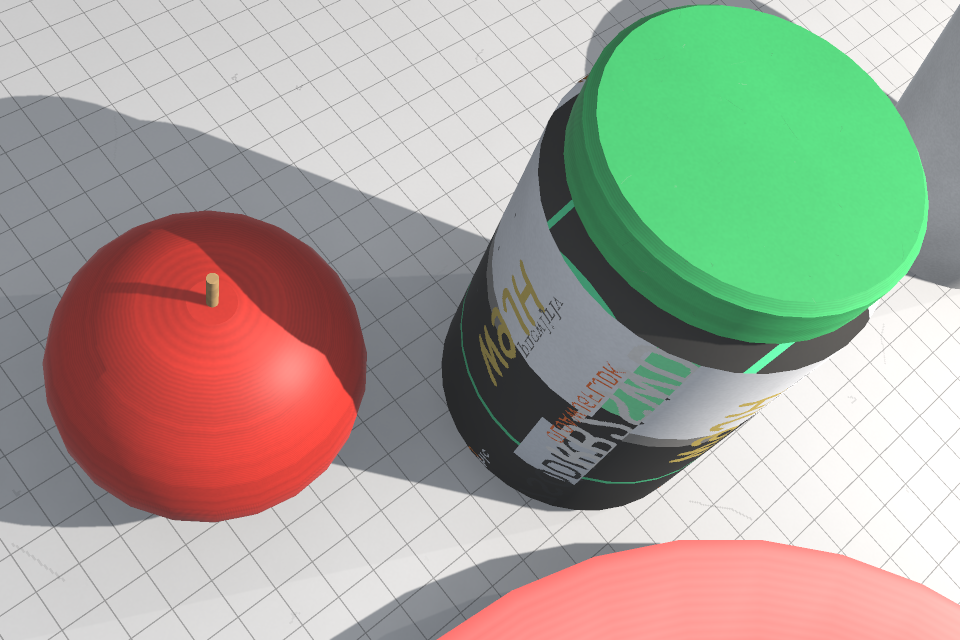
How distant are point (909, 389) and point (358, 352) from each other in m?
0.186

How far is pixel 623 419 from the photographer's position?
8.60 inches

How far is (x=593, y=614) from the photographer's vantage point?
0.823 feet

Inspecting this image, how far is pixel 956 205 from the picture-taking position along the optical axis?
0.309m

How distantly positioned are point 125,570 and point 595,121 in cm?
15.5

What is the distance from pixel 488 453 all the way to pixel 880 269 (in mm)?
116

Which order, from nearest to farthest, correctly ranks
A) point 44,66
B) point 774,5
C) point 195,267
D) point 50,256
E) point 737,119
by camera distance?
point 737,119 → point 195,267 → point 50,256 → point 44,66 → point 774,5

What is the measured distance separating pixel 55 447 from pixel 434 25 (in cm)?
18.0

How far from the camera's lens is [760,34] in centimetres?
20.4

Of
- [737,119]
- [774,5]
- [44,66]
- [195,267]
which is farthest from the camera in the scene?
[774,5]

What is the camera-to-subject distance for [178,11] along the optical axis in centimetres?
32.1

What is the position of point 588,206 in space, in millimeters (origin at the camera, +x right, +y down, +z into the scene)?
(20, -20, 187)

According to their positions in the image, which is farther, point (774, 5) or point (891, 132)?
point (774, 5)

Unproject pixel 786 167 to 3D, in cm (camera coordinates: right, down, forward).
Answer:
(5.6, -2.8, 19.0)

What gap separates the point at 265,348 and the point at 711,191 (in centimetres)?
9.3

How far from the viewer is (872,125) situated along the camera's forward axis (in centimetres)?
20.0

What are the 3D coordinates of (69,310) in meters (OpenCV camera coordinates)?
(-0.085, -0.002, 0.216)

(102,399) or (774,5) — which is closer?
(102,399)

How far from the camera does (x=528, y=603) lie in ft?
0.806

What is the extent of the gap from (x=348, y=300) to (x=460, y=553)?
0.076 metres

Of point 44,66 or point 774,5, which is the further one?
point 774,5

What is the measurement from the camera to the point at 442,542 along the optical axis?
0.879ft

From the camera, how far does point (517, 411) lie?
241 mm
